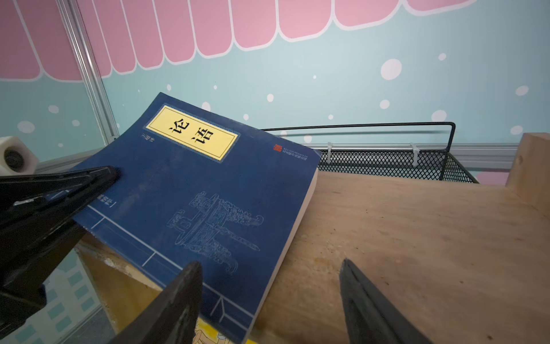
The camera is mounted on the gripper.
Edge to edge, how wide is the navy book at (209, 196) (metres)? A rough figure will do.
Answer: 0.13
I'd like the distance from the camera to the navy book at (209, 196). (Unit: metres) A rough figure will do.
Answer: 0.15
